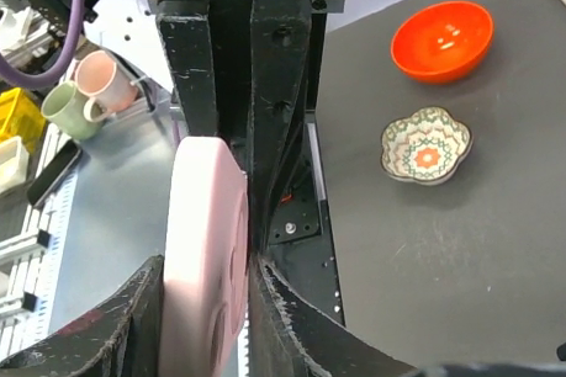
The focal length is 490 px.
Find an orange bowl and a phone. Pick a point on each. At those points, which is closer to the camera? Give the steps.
Orange bowl: pixel (444, 41), depth ≈ 61.0 cm
Phone: pixel (65, 159), depth ≈ 95.0 cm
Compare the depths: 61.0 < 95.0
Answer: orange bowl
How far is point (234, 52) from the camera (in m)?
0.203
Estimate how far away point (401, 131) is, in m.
0.574
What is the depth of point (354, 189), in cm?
60.1
